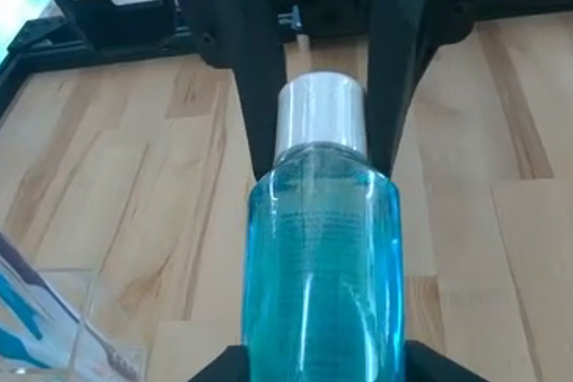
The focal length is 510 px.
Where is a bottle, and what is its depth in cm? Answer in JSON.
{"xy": [324, 321], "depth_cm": 9.8}
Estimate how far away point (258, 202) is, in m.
0.114
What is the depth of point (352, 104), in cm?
11.8
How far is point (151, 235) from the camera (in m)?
0.379
